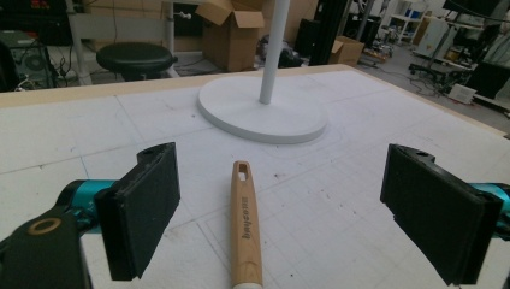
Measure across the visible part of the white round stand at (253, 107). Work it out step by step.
True size: about 19.8 cm
Opposite edges: (199, 93), (324, 127)
Size in the image = sqrt((324 - 199)^2 + (127 - 93)^2) = 130 px
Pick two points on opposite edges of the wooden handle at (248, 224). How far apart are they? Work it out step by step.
True size: about 2.1 cm
Opposite edges: (231, 224), (258, 224)
Size in the image = 258 - 231 = 27 px
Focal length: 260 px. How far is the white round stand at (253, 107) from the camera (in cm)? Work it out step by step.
Depth = focal length * true size / size in the image = 260 * 19.8 / 130 = 39.6 cm
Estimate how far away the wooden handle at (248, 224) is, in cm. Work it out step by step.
Depth = focal length * true size / size in the image = 260 * 2.1 / 27 = 20.2 cm
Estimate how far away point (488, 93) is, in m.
2.945
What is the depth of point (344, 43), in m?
2.600
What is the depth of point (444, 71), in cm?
334.2
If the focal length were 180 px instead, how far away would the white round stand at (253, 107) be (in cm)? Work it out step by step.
Depth = focal length * true size / size in the image = 180 * 19.8 / 130 = 27.4 cm
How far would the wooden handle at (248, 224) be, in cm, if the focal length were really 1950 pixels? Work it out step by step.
Depth = focal length * true size / size in the image = 1950 * 2.1 / 27 = 151.7 cm
